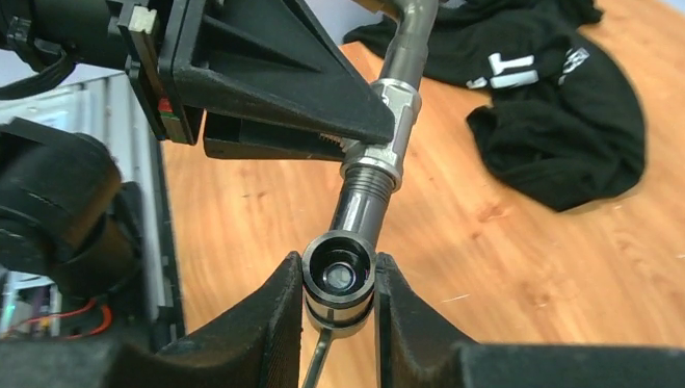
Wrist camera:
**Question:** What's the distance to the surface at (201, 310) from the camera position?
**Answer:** ~36.9 cm.

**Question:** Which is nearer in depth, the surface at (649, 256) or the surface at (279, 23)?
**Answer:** The surface at (279, 23).

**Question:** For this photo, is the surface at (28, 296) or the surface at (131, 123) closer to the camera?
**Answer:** The surface at (28, 296).

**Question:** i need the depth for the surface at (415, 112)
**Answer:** ~19.1 cm.

